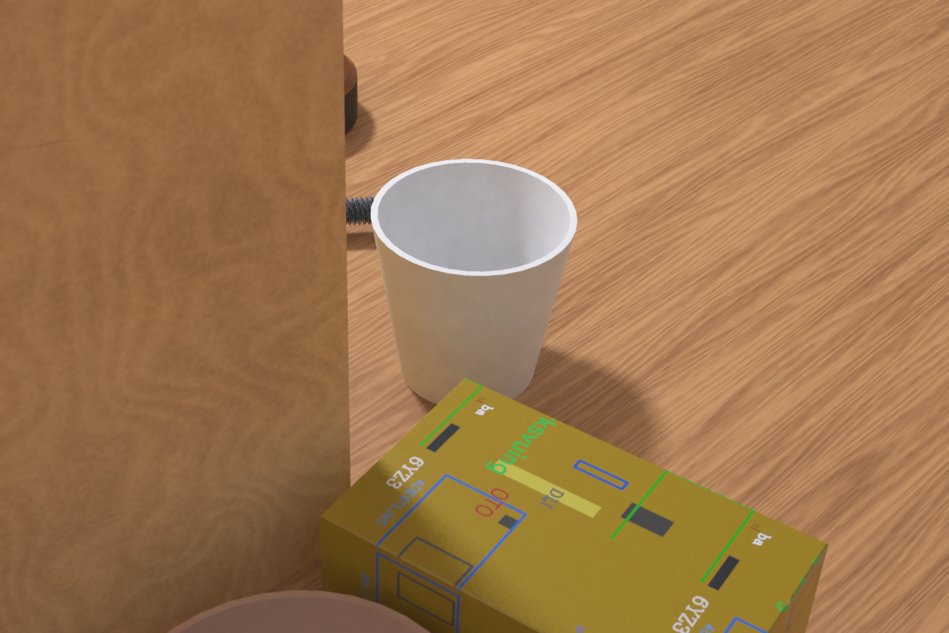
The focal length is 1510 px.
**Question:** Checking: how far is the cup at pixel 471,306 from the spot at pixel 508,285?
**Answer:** 19 millimeters

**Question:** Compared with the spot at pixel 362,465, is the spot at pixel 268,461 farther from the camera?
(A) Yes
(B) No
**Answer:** B

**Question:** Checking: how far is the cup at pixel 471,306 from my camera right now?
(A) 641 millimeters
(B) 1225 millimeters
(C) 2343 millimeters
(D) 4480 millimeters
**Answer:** A

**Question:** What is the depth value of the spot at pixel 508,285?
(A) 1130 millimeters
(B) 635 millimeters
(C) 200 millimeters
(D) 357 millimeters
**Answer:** B

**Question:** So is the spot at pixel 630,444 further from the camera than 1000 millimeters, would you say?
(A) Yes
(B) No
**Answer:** B

